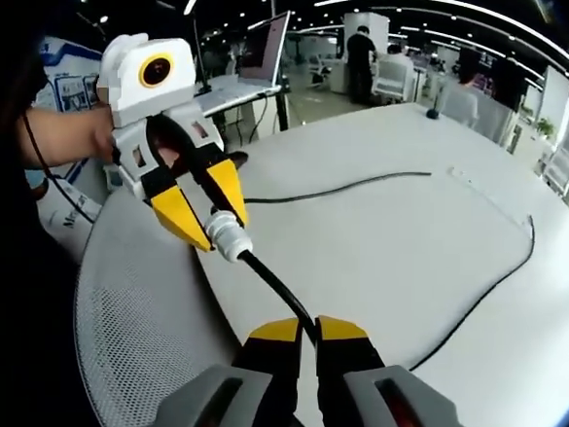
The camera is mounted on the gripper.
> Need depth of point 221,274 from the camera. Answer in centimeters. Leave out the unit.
28.8
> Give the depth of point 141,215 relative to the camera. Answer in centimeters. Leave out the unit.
27.4
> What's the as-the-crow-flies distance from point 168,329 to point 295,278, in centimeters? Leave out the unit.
18.4
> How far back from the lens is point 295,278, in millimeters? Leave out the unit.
270
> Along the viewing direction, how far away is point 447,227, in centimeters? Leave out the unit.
28.5
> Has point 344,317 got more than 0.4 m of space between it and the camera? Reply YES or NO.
NO.
